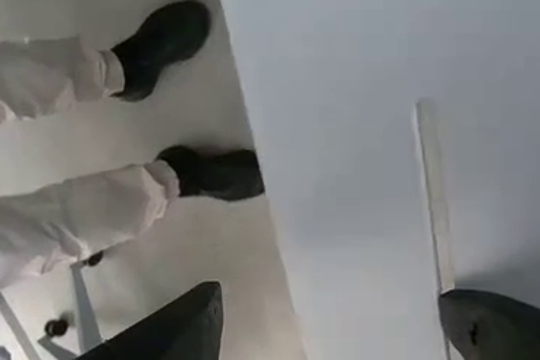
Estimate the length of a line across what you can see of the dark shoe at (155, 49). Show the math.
Actual span ≈ 23.0 cm
Opposite edges: (125, 77), (203, 6)
Span in pixels = √((203 − 125)² + (77 − 6)²) = 105 px
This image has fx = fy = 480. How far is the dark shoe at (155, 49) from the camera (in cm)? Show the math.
Depth = focal length × actual span ÷ span in pixels = 480 × 23.0 ÷ 105 = 105.1 cm
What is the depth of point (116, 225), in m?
0.904
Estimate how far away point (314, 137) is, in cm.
11.9
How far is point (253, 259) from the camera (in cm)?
117.6
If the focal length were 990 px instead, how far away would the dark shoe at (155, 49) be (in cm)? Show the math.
Depth = focal length × actual span ÷ span in pixels = 990 × 23.0 ÷ 105 = 216.9 cm
